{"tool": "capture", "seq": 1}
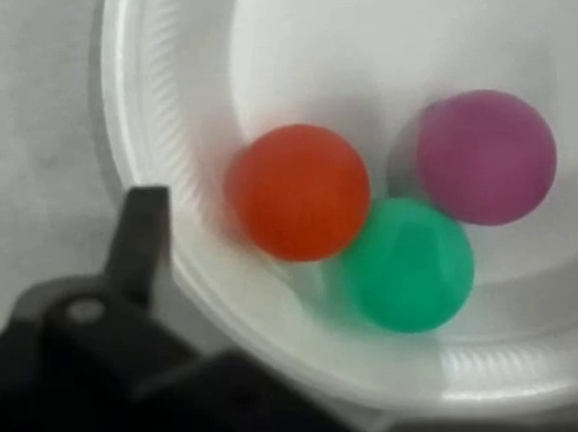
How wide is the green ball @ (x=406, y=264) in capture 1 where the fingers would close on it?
Roughly 0.035 m.
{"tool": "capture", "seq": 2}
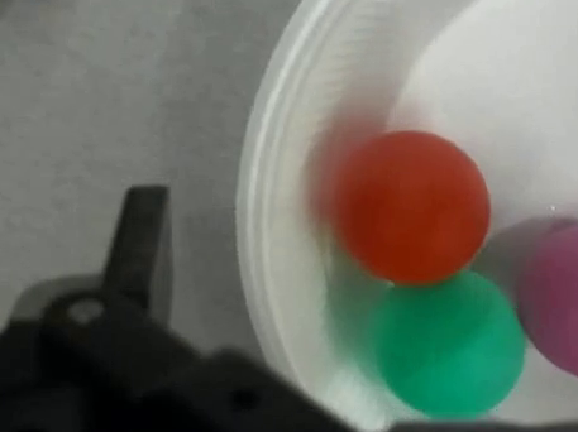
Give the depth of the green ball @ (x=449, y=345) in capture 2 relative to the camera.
Roughly 0.228 m.
